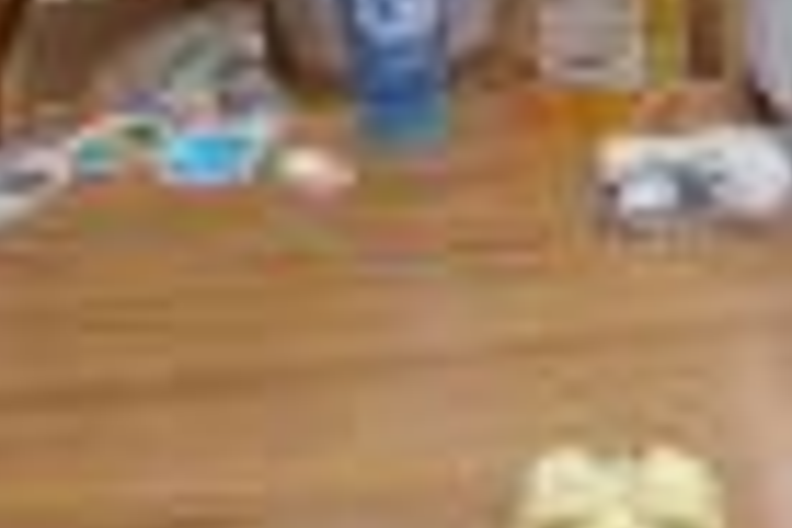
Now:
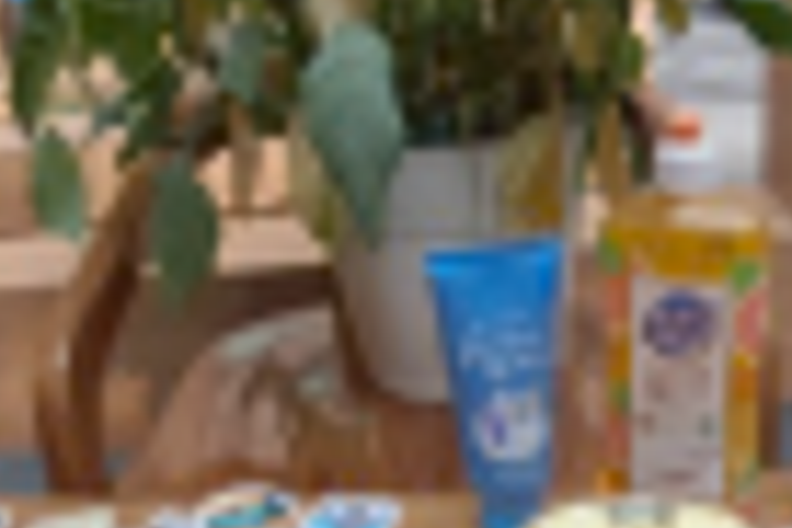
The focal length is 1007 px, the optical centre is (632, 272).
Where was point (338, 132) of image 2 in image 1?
out of view
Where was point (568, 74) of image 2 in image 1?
out of view
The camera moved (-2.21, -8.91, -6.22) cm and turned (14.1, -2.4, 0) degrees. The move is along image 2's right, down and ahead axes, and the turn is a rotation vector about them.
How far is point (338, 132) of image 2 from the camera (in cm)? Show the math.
In image 1: out of view, so can't triangulate
Depth by eye: about 71.4 cm
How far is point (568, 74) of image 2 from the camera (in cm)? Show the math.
In image 1: out of view, so can't triangulate
Depth by eye: about 93.6 cm
